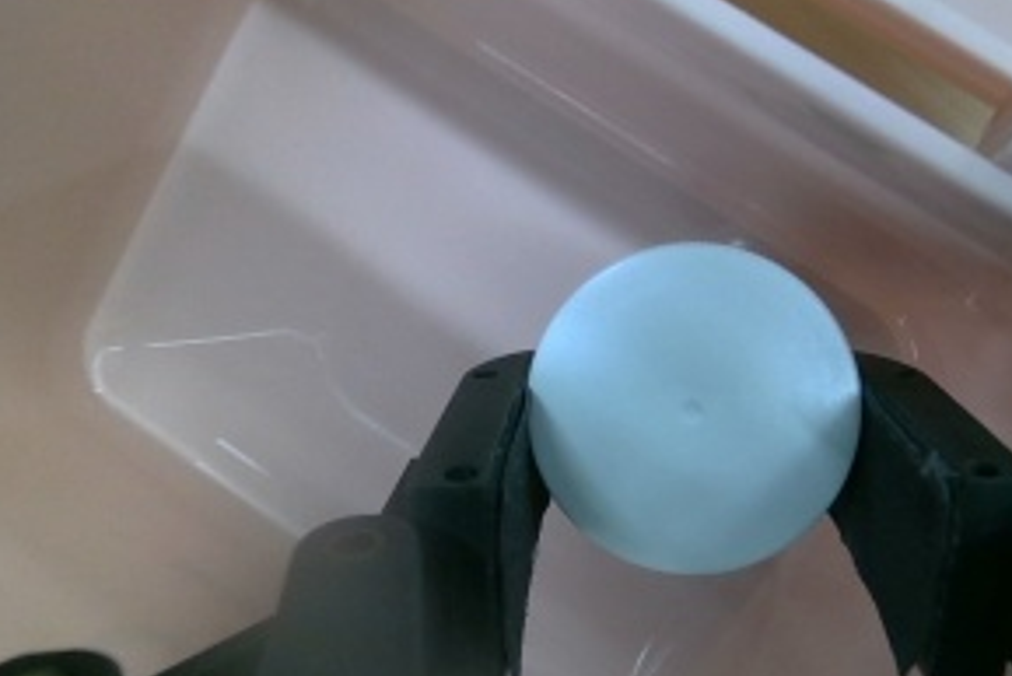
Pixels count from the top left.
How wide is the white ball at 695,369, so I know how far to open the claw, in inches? ~1.5 inches.
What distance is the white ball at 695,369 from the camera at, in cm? ~9.0 centimetres.
